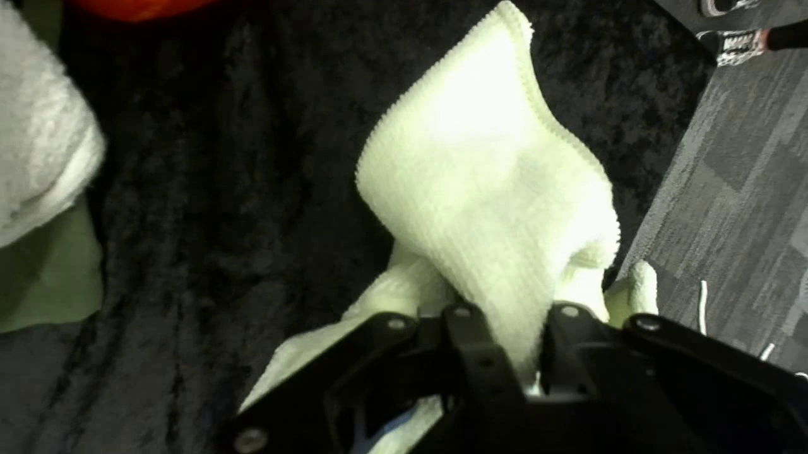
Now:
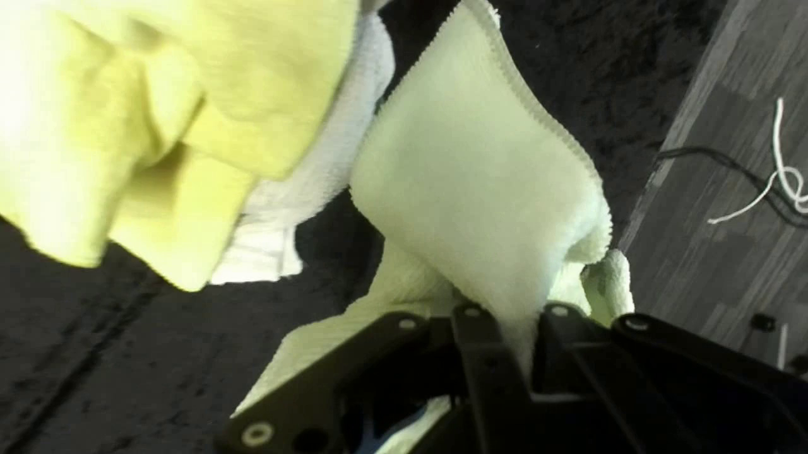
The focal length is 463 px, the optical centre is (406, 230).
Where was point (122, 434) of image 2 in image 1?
out of view
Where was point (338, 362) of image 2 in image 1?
on the gripper
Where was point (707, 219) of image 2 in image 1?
hidden
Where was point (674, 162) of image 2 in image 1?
hidden
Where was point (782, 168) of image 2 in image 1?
hidden
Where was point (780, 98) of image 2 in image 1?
[704, 282]
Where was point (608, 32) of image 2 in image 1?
hidden
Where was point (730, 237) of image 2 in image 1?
hidden
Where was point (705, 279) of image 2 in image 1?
out of view
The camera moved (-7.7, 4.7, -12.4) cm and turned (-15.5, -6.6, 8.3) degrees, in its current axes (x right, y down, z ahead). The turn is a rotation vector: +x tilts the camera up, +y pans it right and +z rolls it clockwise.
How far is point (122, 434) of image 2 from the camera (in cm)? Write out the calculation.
Same point in image 1: out of view, so can't triangulate
Depth by eye ~ 32.9 cm
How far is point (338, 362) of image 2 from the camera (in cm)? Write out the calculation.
Same point in image 1: it moves with the camera, so can't triangulate
Depth by eye ~ 10.5 cm
